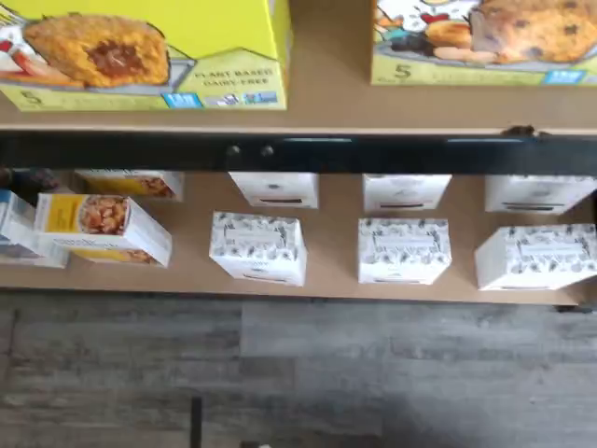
<question>Where along the depth axis is the point at (409, 393), counting from the camera? Answer in a sentence.</question>
<answer>Its depth is about 0.97 m.</answer>
<question>What distance is the point at (361, 430) from the camera at? Tell me briefly.</question>
<answer>0.96 m from the camera.</answer>
<question>Who's farther from the camera here, the point at (574, 296) or the point at (390, 52)? Answer in a sentence.</question>
<answer>I think the point at (574, 296).</answer>
<question>Are the camera and the point at (187, 206) less than 2 m apart?</question>
<answer>yes</answer>
